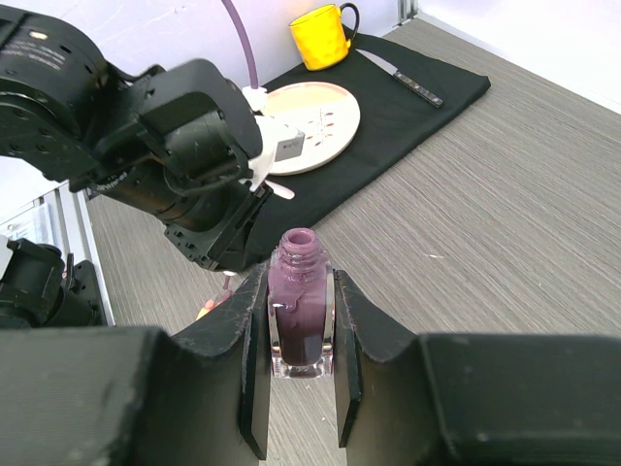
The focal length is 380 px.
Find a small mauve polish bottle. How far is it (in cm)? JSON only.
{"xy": [301, 277], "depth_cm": 11.5}
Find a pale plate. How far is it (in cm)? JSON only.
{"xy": [322, 109], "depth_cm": 61.3}
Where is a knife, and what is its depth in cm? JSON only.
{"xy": [380, 62], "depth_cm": 64.9}
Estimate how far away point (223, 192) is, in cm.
33.2
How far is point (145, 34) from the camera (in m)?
0.58
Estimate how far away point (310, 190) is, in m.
0.53
